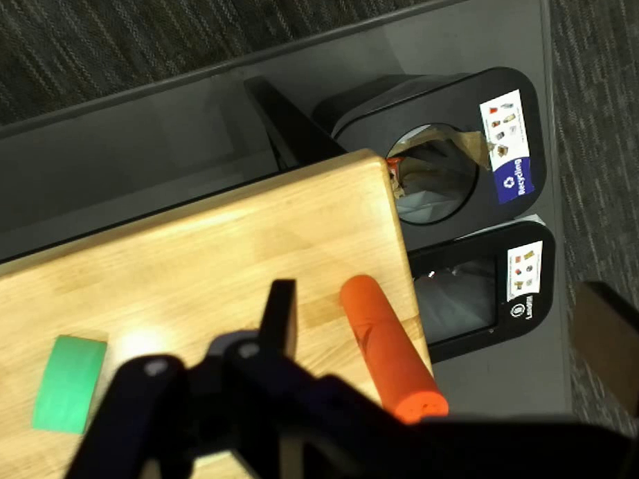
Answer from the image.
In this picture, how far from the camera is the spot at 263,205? 40.4 centimeters
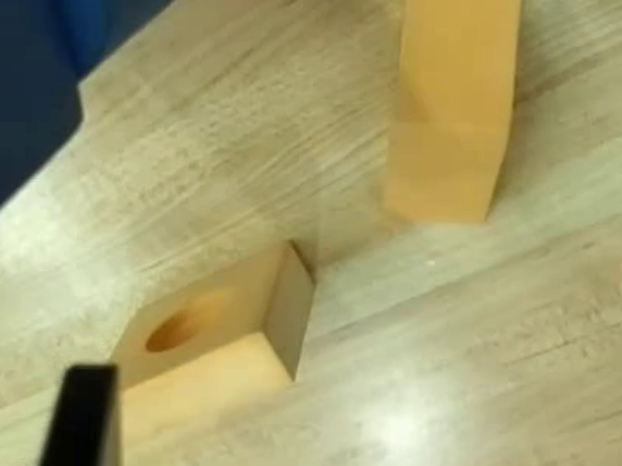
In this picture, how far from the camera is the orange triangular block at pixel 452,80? 37.6 centimeters
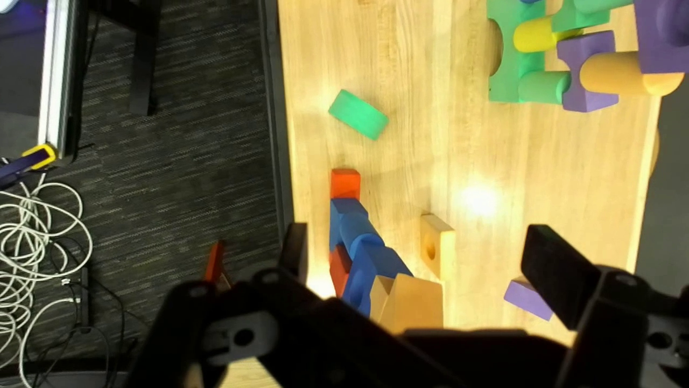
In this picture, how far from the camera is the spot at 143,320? 154.3 centimeters
